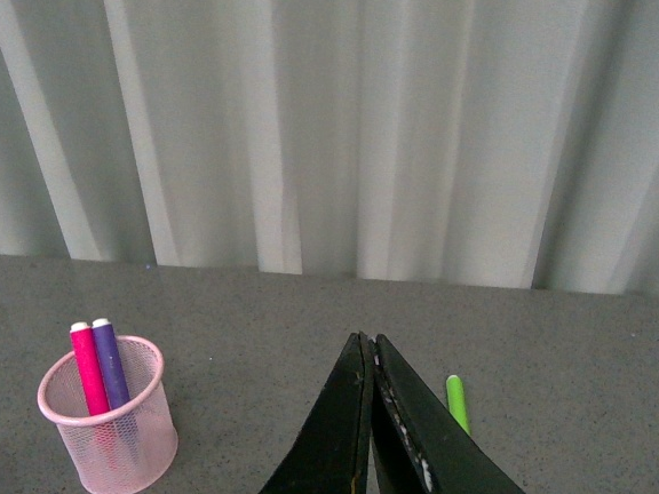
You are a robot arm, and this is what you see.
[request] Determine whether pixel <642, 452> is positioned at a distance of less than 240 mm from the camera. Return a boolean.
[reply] False
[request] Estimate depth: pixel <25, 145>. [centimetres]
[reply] Depth: 63.7 cm.
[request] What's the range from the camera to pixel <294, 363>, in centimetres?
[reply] Its depth is about 50.4 cm.
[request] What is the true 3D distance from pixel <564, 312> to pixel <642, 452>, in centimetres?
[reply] 20.4 cm
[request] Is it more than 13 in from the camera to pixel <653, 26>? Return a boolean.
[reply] True
